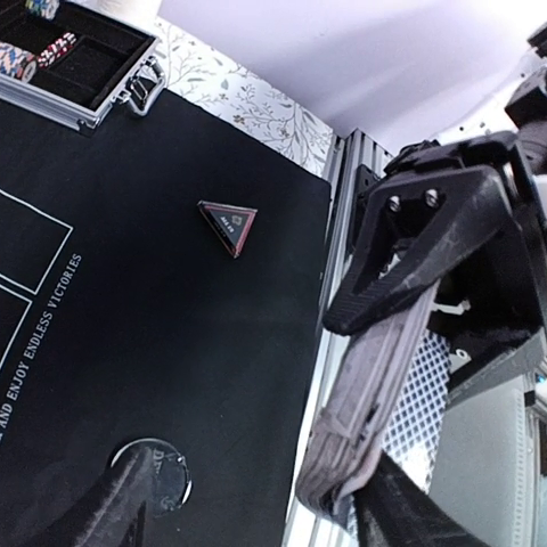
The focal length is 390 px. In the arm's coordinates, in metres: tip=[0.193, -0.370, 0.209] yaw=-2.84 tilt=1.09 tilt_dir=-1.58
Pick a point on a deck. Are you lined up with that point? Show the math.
Deck: pixel (376, 399)
Where the gripper would land, going straight down: (113, 470)
Error right in the picture ≈ 0.020 m
Error up in the picture ≈ 0.015 m
Picture right, in the arm's axes = (cos(yaw), sin(yaw)) = (cos(-2.84), sin(-2.84)) = (-0.955, -0.297)
Picture up, in the arm's axes = (-sin(yaw), cos(yaw)) = (0.297, -0.955)
Move = error right · picture right + error up · picture up = 0.020 · (-0.955, -0.297) + 0.015 · (0.297, -0.955) = (-0.015, -0.020) m
New position = tip + move = (0.193, -0.370) + (-0.015, -0.020) = (0.178, -0.390) m
Length of the move = √((-0.015)² + (-0.020)²) = 0.025 m
Lined up (within 0.02 m)? 0.025 ≥ 0.02, so no
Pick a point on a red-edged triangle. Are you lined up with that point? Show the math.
Red-edged triangle: pixel (228, 223)
Where the gripper would land, going straight down: (113, 470)
Error right in the picture ≈ 0.079 m
Error up in the picture ≈ 0.243 m
Picture right, in the arm's axes = (cos(yaw), sin(yaw)) = (cos(-2.84), sin(-2.84)) = (-0.955, -0.297)
Picture up, in the arm's axes = (-sin(yaw), cos(yaw)) = (0.297, -0.955)
Move = error right · picture right + error up · picture up = 0.079 · (-0.955, -0.297) + 0.243 · (0.297, -0.955) = (-0.003, -0.256) m
New position = tip + move = (0.193, -0.370) + (-0.003, -0.256) = (0.190, -0.626) m
Length of the move = √((-0.003)² + (-0.256)²) = 0.256 m
Lined up (within 0.02 m)? 0.256 ≥ 0.02, so no
